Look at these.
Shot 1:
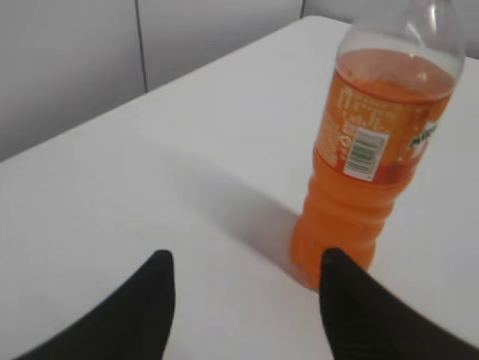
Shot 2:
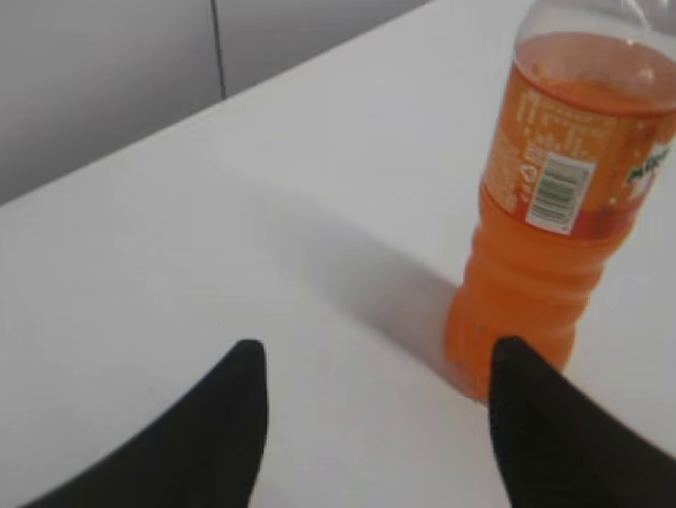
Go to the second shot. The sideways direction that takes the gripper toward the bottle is right.
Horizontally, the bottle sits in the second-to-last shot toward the right.
